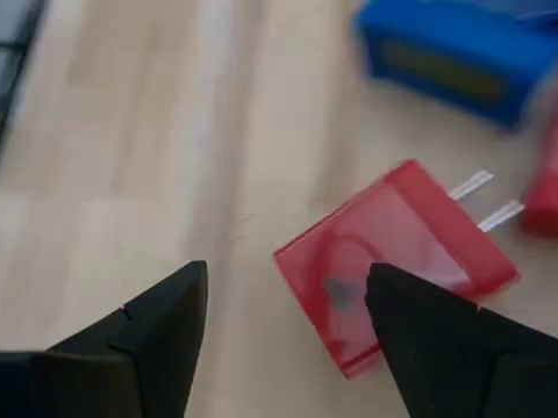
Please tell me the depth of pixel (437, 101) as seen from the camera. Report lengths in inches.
5 in
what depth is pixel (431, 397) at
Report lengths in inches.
3 in
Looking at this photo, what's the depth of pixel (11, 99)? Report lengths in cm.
18 cm
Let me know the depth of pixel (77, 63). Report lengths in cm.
17 cm
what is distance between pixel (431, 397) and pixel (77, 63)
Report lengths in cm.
19 cm
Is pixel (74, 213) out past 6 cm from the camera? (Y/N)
Y
